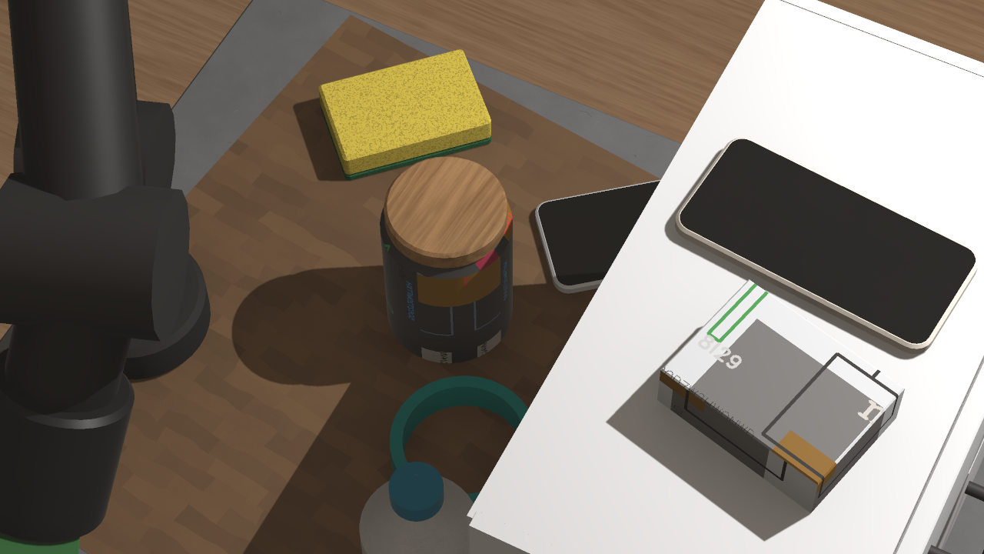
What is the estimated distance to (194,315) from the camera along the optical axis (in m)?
1.42

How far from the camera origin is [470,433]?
4.616ft

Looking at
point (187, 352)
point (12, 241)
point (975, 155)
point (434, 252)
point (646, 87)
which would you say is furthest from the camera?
point (646, 87)

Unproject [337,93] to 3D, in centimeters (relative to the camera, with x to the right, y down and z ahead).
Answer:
(-10.6, -12.6, 152.3)

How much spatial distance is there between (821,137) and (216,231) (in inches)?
18.95

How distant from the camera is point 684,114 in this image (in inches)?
100.60

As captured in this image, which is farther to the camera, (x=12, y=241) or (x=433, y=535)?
(x=433, y=535)

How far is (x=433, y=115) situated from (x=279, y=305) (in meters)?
0.17

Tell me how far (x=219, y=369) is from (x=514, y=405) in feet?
0.64

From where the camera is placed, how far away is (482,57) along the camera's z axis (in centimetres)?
260.3

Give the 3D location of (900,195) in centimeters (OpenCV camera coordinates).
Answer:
(21.3, -4.2, 115.5)

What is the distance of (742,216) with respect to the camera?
3.735 feet

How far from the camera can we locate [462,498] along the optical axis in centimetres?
124.7

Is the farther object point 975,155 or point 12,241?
point 975,155

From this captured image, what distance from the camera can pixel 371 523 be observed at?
123.8 centimetres

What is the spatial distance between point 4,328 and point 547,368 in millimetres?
1123

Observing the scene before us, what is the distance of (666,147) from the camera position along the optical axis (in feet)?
5.01
